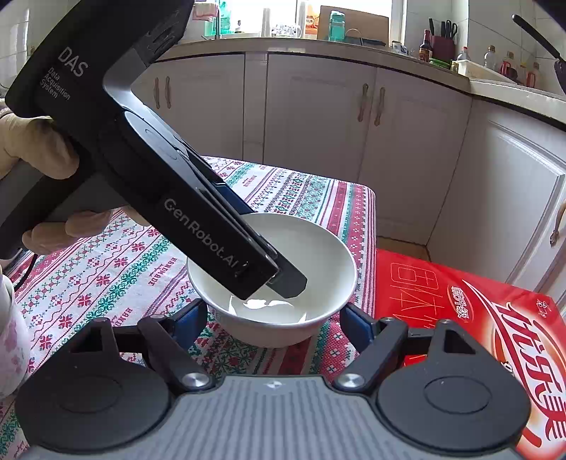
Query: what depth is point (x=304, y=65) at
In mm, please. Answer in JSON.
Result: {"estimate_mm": 762}
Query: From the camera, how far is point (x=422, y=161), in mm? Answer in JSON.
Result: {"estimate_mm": 847}
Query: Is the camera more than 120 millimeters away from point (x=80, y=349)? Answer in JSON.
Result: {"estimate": false}
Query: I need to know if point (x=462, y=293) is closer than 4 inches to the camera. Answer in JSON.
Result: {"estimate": false}
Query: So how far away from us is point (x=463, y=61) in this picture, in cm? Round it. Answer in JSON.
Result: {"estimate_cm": 60}
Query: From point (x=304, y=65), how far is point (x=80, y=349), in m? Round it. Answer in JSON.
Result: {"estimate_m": 0.97}
